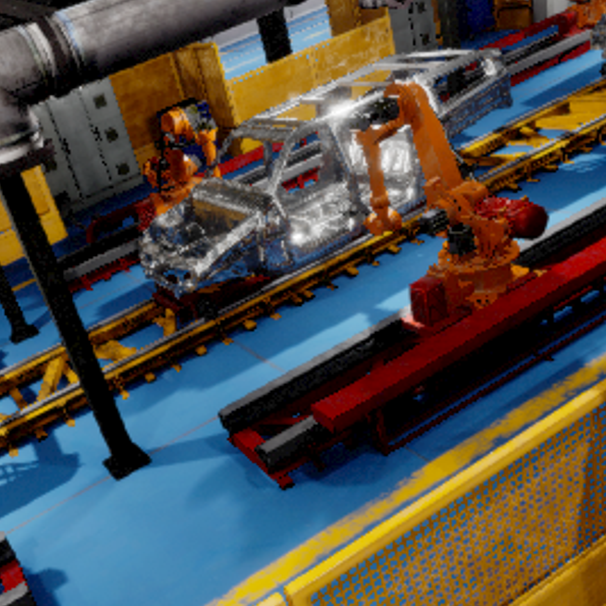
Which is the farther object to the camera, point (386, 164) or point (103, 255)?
point (103, 255)

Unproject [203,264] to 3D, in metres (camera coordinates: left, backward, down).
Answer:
(1.09, -7.62, -0.40)

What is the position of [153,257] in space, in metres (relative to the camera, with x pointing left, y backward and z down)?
(1.88, -8.78, -0.55)

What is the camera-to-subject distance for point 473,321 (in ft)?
20.3

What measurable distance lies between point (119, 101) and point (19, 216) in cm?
1054

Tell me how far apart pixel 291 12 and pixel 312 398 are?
1154 inches

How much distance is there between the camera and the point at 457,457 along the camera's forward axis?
569 centimetres

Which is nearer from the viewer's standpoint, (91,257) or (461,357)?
(461,357)

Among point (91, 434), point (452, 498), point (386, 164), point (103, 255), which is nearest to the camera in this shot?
point (452, 498)

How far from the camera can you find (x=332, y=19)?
682 inches

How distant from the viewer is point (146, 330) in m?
8.78

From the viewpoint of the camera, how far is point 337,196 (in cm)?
1026

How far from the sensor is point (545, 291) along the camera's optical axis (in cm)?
636

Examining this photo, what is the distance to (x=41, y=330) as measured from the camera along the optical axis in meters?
9.51

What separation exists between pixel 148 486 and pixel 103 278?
5.17m

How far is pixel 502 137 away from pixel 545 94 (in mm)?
2558

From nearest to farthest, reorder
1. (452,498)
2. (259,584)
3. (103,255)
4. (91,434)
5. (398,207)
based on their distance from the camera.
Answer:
(452,498), (259,584), (91,434), (398,207), (103,255)

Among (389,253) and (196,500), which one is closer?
(196,500)

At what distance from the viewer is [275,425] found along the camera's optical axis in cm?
620

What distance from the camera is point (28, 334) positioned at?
9396 mm

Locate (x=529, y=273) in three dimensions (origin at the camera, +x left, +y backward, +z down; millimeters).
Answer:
(-1874, -6706, -232)

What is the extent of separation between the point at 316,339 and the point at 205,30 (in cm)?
348

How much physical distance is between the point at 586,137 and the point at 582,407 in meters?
8.09
